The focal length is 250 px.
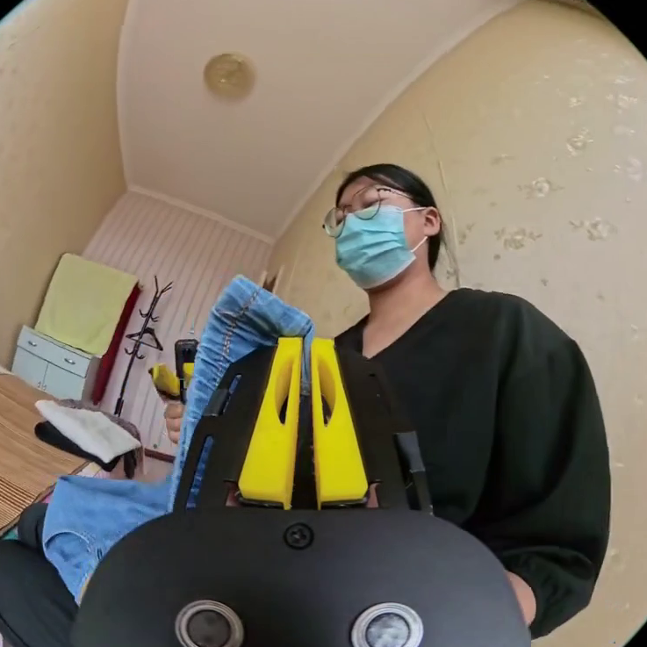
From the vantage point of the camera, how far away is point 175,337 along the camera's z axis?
2.585 meters

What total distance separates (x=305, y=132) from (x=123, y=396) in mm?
3416

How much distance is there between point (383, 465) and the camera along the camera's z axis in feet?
0.210

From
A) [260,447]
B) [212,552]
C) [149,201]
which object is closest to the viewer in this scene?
[212,552]

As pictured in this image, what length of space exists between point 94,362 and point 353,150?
10.808ft

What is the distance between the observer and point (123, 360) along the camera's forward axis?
2269 millimetres

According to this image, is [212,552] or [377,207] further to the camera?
[377,207]

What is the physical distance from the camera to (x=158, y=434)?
7.801 ft

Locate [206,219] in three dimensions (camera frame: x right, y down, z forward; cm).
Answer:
(-162.6, -150.5, 309.9)

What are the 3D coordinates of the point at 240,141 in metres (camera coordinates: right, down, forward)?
(-0.814, -1.865, 2.050)

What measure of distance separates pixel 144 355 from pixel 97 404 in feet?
2.774

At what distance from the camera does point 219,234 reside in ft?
10.404

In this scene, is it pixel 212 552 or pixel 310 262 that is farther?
pixel 310 262

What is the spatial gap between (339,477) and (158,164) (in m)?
3.615

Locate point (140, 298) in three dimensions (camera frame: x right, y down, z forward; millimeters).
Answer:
(-2191, -349, 2479)

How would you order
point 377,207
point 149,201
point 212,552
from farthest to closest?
point 149,201, point 377,207, point 212,552

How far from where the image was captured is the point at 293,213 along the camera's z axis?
3021 mm

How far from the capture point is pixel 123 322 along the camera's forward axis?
222.7cm

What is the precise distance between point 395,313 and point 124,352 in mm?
3082

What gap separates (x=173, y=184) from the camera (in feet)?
8.568

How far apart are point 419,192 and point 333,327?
0.777m

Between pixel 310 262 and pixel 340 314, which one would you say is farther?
pixel 310 262

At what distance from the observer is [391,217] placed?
0.418 m
